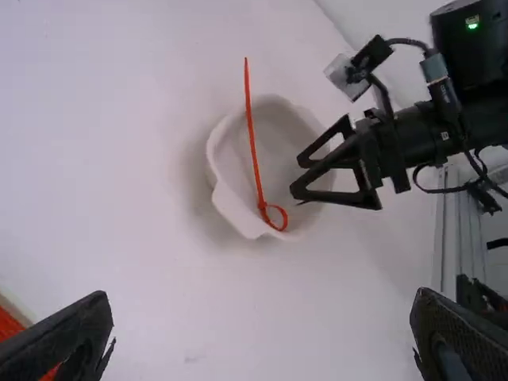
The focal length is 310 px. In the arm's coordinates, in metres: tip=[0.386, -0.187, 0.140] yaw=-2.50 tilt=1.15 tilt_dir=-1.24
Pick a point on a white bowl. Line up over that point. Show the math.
White bowl: at (218, 186)
Where the gripper would land: (123, 359)
Gap right in the image: about 0.040 m
Gap up in the image: about 0.137 m
Image right, in the arm's axes = (cos(yaw), sin(yaw)) = (cos(-2.50), sin(-2.50)) = (-0.801, -0.598)
Image up, in the arm's axes = (-sin(yaw), cos(yaw)) = (0.598, -0.801)
Move = gap right * image right + gap up * image up = 0.040 * (-0.801, -0.598) + 0.137 * (0.598, -0.801) = (0.050, -0.134) m
New position = tip + move = (0.386, -0.187) + (0.050, -0.134) = (0.436, -0.321) m
Distance to move = sqrt(0.050^2 + (-0.134)^2) = 0.143 m
Lined up to begin with (within 0.02 m)? 0.143 >= 0.02, so no
